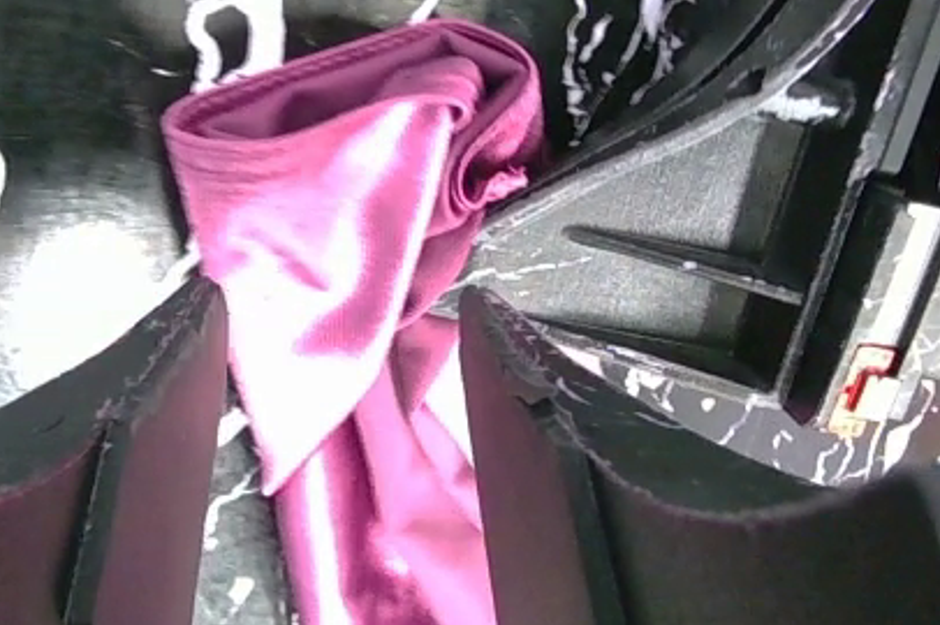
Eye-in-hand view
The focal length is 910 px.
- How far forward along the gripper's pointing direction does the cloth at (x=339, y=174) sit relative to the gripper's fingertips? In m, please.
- Something like 0.027 m.
